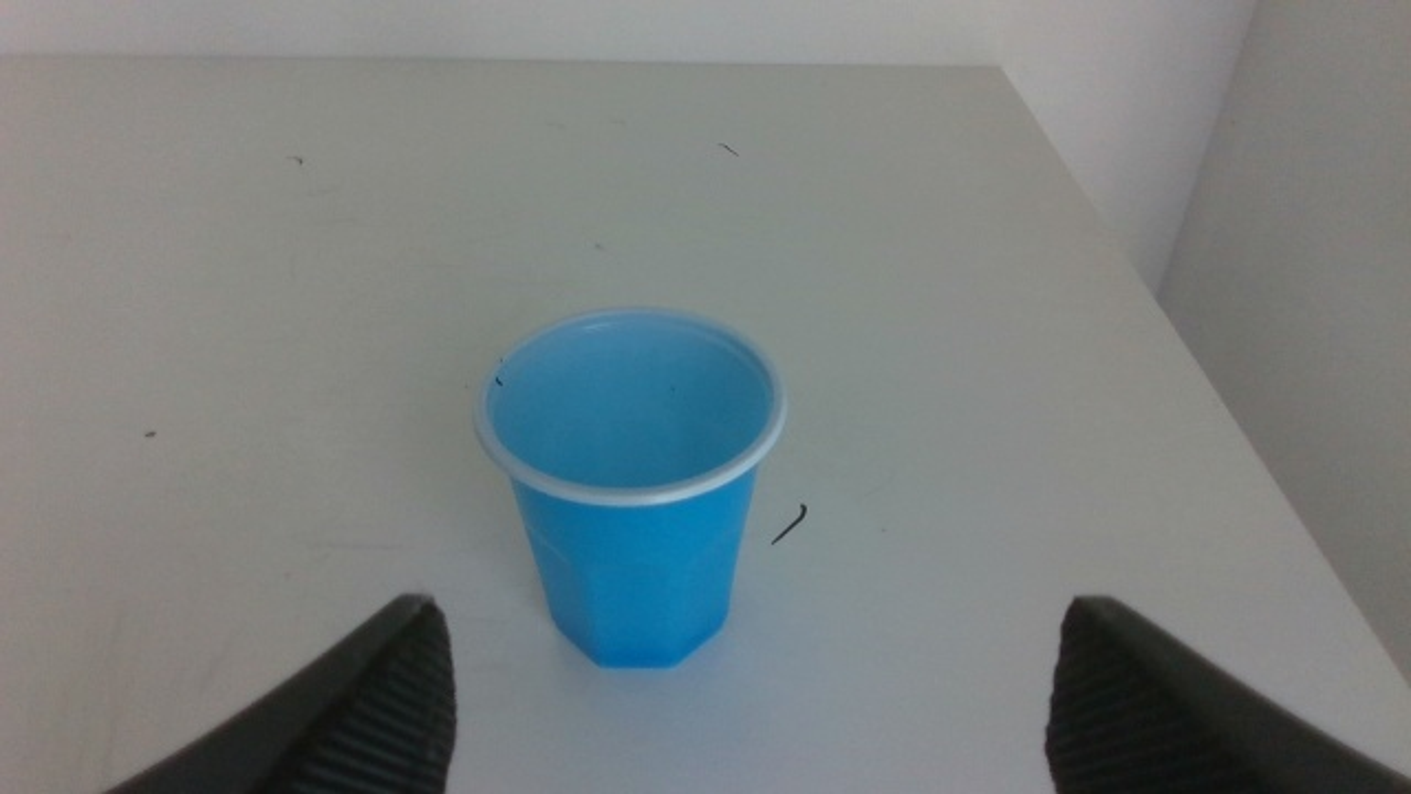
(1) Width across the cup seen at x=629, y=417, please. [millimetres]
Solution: 64
